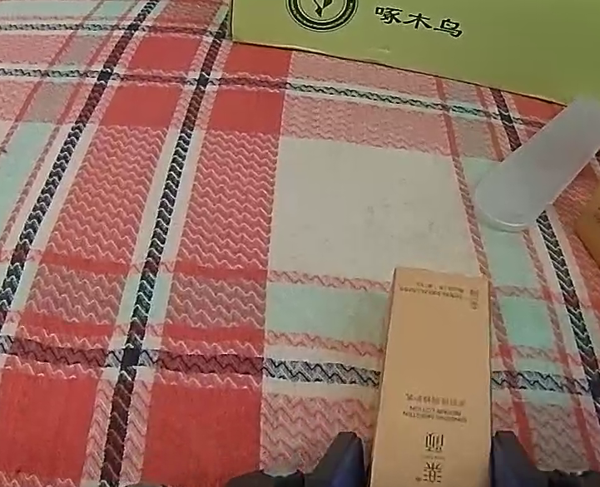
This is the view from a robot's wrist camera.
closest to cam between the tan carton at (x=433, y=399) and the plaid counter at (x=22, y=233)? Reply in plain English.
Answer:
The tan carton is closer to the camera.
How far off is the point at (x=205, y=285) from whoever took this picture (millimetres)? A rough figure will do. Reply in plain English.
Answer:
Its depth is about 206 mm.
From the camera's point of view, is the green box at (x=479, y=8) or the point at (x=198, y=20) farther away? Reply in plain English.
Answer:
the point at (x=198, y=20)
